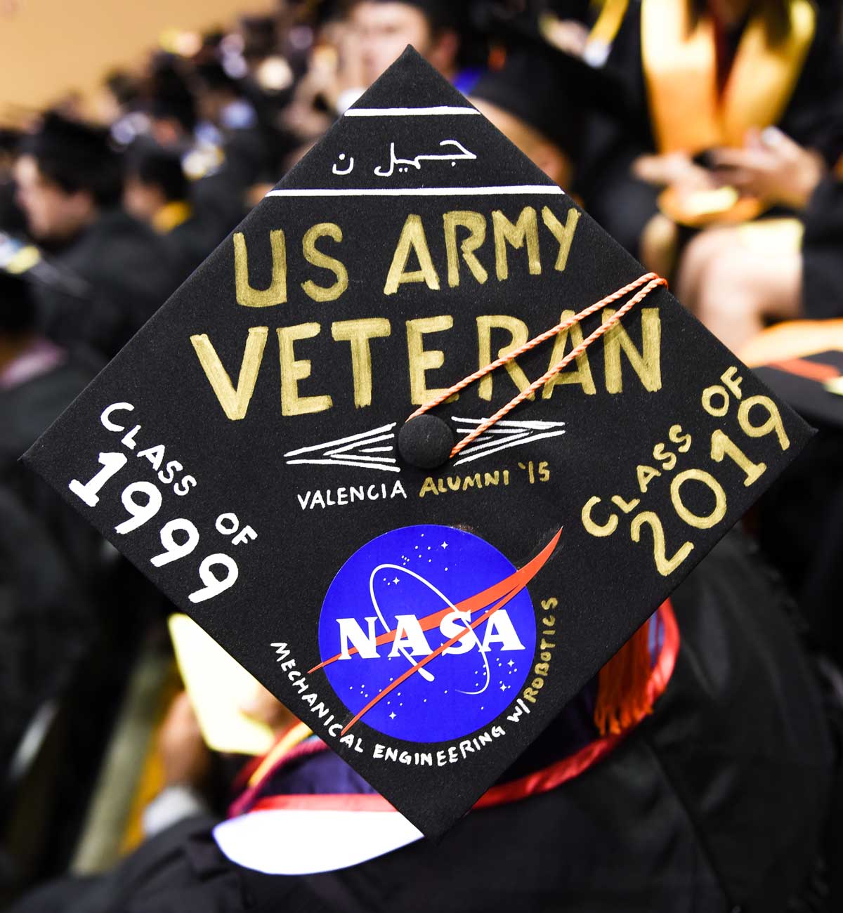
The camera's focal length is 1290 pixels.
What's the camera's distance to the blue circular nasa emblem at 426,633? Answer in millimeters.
556 millimeters
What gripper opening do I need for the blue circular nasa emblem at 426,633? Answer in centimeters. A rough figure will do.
9 centimeters
